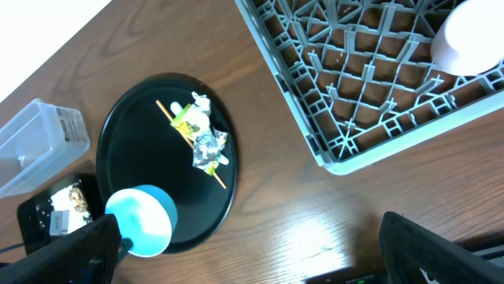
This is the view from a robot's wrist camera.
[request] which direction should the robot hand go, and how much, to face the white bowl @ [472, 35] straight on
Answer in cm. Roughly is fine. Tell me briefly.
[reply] Roughly 22 cm to the right and 6 cm up.
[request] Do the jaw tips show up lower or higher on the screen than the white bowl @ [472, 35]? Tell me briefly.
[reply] In the photo, the jaw tips appear lower than the white bowl @ [472, 35].
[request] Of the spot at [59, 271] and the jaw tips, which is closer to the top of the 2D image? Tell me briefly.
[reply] The jaw tips are closer to the top edge than the spot at [59, 271].
